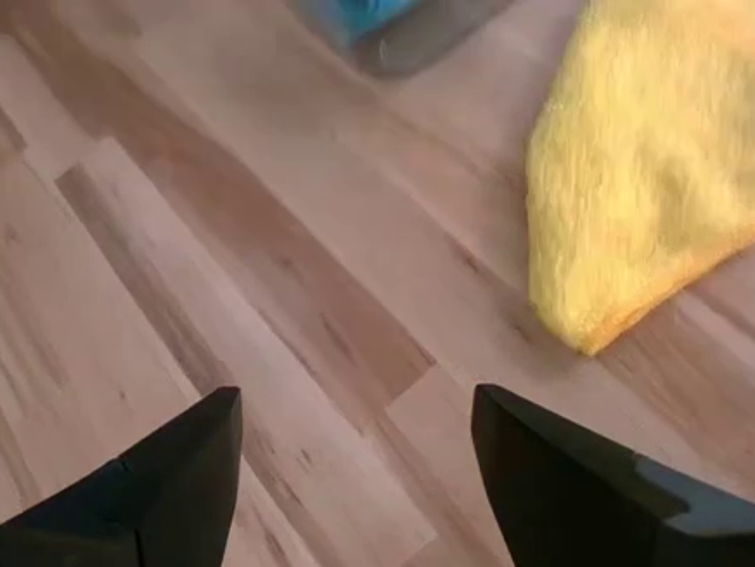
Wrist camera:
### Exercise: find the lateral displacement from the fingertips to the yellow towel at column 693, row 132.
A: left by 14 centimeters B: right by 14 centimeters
B

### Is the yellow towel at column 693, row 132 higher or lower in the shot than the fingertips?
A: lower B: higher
B

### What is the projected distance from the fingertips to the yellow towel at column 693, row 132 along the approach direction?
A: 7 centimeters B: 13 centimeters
B

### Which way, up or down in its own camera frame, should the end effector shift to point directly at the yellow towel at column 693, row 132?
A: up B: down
A

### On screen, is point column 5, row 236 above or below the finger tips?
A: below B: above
B

